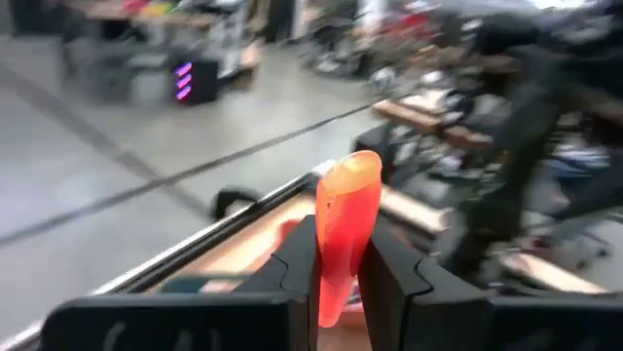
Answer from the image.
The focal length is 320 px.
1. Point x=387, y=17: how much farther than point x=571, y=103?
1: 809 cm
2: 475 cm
2
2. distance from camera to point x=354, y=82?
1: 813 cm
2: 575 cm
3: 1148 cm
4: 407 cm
2
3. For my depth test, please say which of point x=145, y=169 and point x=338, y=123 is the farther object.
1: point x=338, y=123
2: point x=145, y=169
1
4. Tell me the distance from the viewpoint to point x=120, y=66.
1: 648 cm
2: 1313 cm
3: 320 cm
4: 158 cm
3
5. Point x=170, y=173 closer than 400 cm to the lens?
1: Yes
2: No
1
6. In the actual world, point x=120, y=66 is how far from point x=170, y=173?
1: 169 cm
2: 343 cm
1
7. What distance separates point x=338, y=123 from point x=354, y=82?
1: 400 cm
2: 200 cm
2
